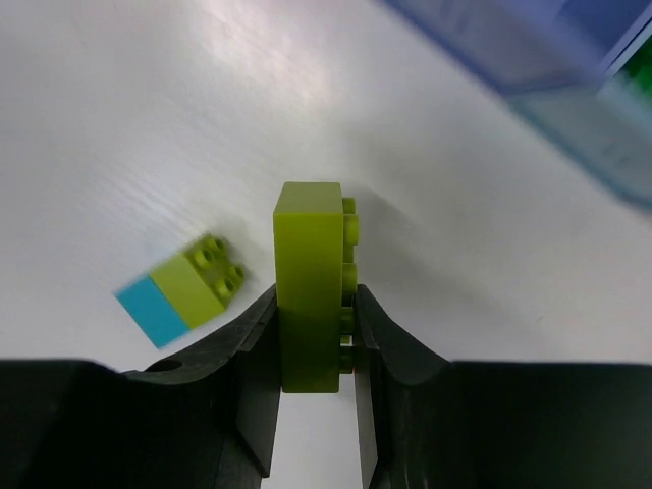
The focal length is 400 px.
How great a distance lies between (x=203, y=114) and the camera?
174 mm

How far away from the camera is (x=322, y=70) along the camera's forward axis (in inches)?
6.55

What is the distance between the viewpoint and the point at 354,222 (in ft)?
0.410

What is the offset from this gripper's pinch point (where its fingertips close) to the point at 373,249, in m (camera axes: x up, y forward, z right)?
(0.016, 0.039, 0.024)

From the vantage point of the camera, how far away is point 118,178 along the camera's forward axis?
0.184 meters

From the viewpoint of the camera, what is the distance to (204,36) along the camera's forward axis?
165mm

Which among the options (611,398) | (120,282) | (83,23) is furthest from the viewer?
(120,282)

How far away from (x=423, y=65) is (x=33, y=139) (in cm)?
17.7

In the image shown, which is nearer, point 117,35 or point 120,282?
point 117,35

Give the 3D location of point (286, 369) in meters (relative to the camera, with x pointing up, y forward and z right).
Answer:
(-0.043, 0.134, -0.016)

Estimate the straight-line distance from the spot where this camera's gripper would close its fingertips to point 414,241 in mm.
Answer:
59

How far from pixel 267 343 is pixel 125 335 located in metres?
0.143

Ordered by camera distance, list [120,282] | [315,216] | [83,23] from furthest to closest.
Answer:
[120,282] > [83,23] > [315,216]

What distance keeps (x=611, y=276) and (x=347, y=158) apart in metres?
0.136

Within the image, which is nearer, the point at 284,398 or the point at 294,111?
the point at 294,111

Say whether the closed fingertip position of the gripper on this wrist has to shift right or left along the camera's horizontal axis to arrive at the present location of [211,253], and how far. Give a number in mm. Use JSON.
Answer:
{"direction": "left", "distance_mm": 47}

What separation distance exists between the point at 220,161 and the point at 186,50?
0.156 ft

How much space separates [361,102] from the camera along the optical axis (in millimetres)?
169

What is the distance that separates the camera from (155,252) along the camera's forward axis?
0.194 meters

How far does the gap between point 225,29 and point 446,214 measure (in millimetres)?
123

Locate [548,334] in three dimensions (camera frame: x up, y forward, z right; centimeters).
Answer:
(-4.6, 19.6, 10.6)

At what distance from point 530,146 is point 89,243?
210 mm

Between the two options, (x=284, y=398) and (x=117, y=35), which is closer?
(x=117, y=35)

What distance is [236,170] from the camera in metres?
0.180

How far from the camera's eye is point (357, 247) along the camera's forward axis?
0.188 metres

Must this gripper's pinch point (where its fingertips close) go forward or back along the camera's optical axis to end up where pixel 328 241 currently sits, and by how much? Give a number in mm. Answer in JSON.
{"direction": "back", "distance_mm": 31}

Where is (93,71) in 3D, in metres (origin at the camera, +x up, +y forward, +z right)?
(0.073, 0.171, -0.105)
